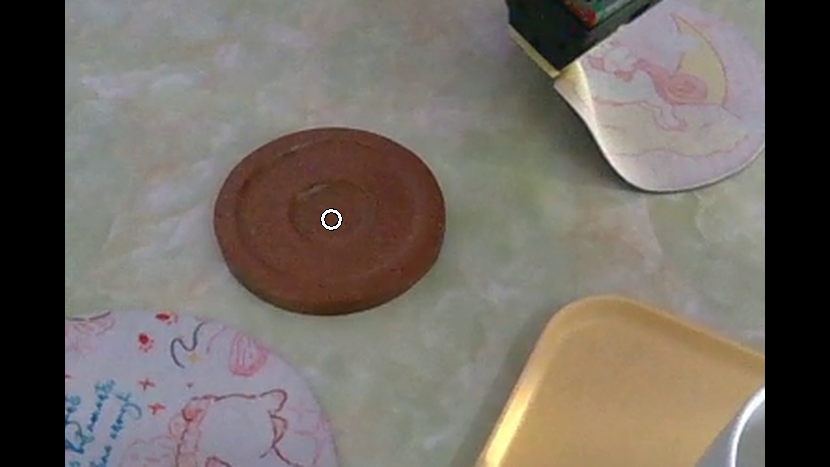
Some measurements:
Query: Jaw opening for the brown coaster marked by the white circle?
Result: About 10.9 centimetres
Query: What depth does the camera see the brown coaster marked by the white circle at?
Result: About 35.6 centimetres
